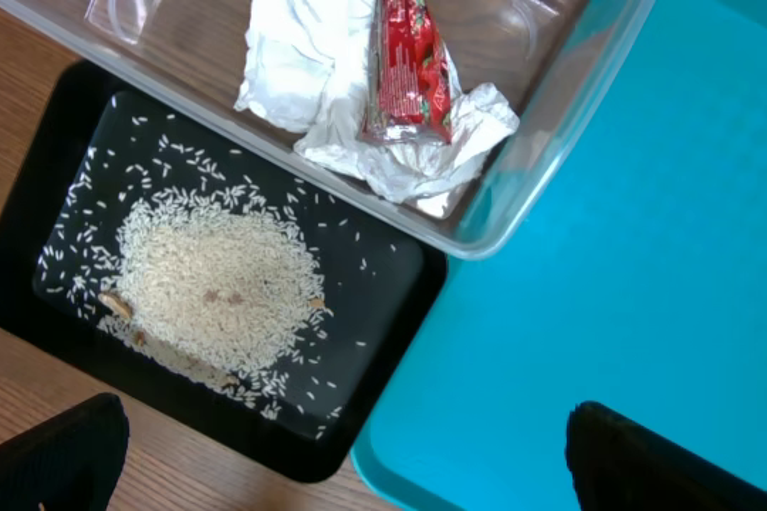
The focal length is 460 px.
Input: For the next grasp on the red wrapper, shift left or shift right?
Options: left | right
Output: right
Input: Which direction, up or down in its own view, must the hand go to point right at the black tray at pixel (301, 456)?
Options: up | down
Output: down
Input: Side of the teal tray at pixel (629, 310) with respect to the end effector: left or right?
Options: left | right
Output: right
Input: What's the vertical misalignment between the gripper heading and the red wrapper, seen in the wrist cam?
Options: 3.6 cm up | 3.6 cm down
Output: 3.6 cm up
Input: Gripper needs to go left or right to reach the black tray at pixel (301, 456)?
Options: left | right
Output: left
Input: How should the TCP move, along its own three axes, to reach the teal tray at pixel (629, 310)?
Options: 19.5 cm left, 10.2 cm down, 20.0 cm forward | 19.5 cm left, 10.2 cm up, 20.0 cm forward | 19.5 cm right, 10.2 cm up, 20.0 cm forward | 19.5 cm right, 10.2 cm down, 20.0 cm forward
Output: 19.5 cm right, 10.2 cm down, 20.0 cm forward
